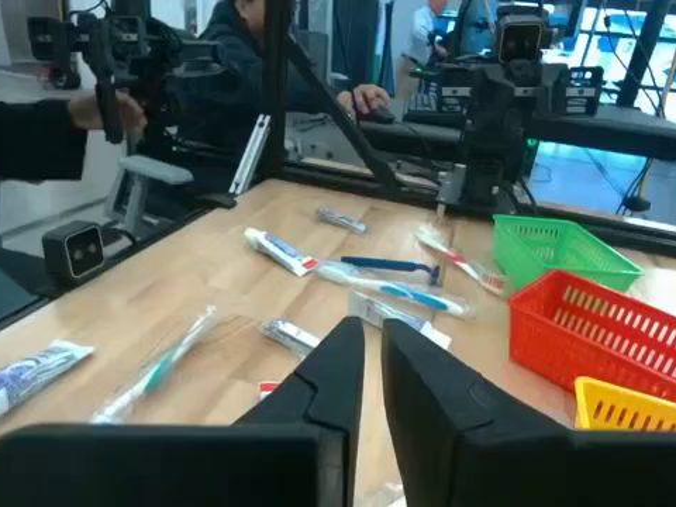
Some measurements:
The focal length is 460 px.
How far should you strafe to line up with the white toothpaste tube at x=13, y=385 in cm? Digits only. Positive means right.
-21.8
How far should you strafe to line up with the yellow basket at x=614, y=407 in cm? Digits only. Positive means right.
+16.7
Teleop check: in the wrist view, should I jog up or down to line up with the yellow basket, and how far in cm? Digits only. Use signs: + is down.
+13.8
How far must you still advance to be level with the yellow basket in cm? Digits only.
14.4
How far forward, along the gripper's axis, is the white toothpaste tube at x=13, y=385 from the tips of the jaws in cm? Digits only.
14.7
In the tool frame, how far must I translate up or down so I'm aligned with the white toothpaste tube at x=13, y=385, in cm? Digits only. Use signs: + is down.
+12.4
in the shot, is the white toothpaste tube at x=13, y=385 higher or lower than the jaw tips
lower
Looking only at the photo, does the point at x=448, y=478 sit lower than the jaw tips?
yes
